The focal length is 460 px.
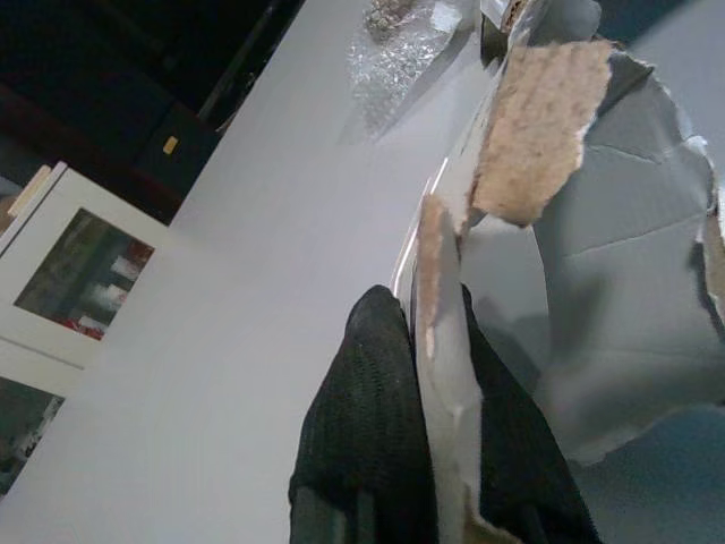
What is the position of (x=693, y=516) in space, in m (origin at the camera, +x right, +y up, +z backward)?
(0.064, -0.046, -0.088)

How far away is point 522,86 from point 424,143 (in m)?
0.20

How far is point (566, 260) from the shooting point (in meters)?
0.10

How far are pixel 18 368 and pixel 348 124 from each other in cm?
87.2

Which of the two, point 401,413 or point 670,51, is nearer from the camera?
point 401,413

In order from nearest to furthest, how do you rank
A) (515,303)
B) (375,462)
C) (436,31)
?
(375,462) → (515,303) → (436,31)

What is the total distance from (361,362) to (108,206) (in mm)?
1072

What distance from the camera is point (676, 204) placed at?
8.1 centimetres

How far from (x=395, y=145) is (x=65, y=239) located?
36.34 inches

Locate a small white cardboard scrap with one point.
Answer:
(443,373)

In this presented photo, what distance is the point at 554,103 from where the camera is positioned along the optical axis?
6.2 centimetres

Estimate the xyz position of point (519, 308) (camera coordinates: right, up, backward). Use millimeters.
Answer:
(48, -11, -142)

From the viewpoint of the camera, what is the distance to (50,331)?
901 mm

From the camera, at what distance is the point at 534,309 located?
0.14 metres

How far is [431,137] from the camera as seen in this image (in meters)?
0.25

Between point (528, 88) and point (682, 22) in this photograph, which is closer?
point (528, 88)

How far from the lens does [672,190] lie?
3.18 inches

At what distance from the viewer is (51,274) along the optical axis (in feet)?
3.06
